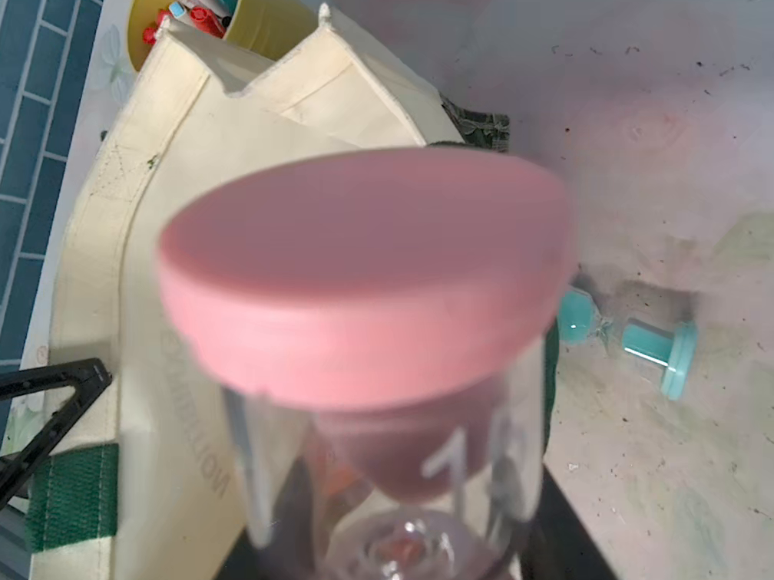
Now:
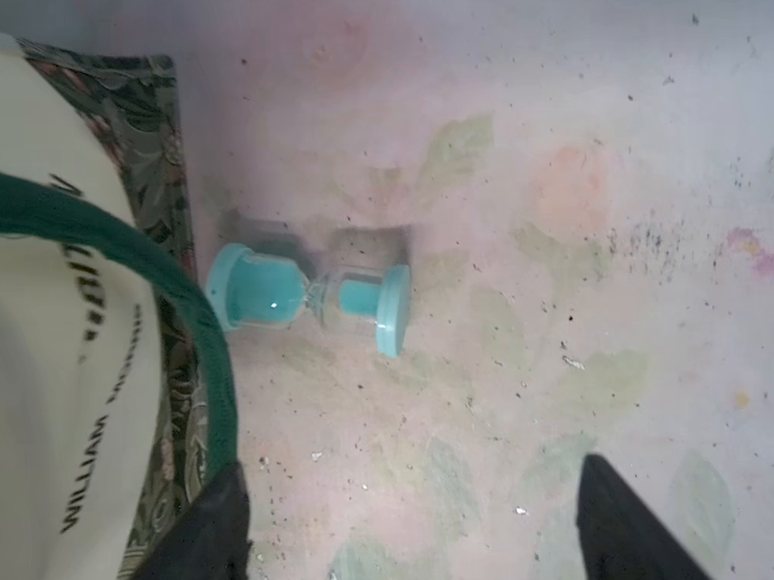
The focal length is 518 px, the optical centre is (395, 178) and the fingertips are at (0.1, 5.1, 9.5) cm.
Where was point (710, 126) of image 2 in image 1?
out of view
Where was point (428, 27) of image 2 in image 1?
[743, 128]
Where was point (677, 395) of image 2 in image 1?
out of view
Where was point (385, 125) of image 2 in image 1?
[687, 202]
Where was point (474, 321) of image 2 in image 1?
[750, 395]
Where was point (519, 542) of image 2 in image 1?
out of view
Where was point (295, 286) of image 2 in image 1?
[587, 316]
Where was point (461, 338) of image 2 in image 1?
[733, 406]
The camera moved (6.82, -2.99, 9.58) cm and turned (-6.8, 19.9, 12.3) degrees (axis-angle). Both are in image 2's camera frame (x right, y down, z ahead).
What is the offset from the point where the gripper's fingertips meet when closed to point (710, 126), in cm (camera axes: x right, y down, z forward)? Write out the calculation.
In image 1: out of view, so can't triangulate
Estimated depth ≈ 27.5 cm
Right of the camera ≈ 16.8 cm
Down from the camera ≈ -2.6 cm
From the fingertips = (right, down, depth) - fingertips = (16.8, -2.6, 27.5) - (0.1, 5.1, 9.5) = (16.7, -7.7, 18.0) cm
Between the fingers? no
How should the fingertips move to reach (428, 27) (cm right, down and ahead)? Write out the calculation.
In image 1: (743, 128)
Lens distortion: small
Corrected for the turn = (743, 128) rotated by (6.8, -19.9, -12.3) degrees = (508, 30)
Parallax in x = 508 - 428 = 80 px
Pixels from centre = 508 - 395 = 113 px
Depth = (focal length · move right - pixels from centre · move ahead) / parallax = (518 · 6.82 - 113 · 9.58) / 80 = (3532.76 - 1082.54) / 80 = 2450.22 / 80 = 30.6 cm
Right of the camera ≈ 1.9 cm
Down from the camera ≈ -8.4 cm
From the fingertips = (right, down, depth) - fingertips = (1.9, -8.4, 30.6) - (0.1, 5.1, 9.5) = (1.8, -13.5, 21.1) cm
Between the fingers? no
